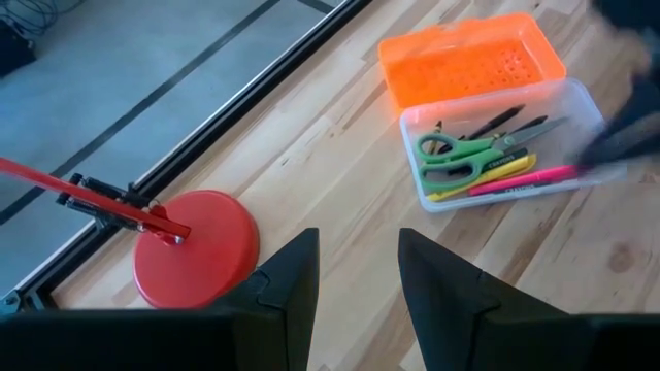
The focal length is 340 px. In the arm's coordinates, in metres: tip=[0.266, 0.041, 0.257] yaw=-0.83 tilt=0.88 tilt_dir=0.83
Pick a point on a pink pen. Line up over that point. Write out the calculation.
Pink pen: pixel (551, 175)
Spot straight below the gripper: (371, 338)
Offset right in the picture ~ 0.209 m
Offset up in the picture ~ 0.161 m
Picture right, in the arm's axes = (cos(yaw), sin(yaw)) = (cos(-0.83), sin(-0.83)) = (0.675, -0.738)
Picture up, in the arm's axes = (-sin(yaw), cos(yaw)) = (0.738, 0.675)
Move = offset right * picture right + offset up * picture up = 0.209 * (0.675, -0.738) + 0.161 * (0.738, 0.675) = (0.260, -0.046) m
New position = tip + move = (0.266, 0.041) + (0.260, -0.046) = (0.526, -0.005) m
Distance to move = sqrt(0.260**2 + (-0.046)**2) = 0.264 m
Already lined up (within 0.02 m)? 0.264 >= 0.02, so no
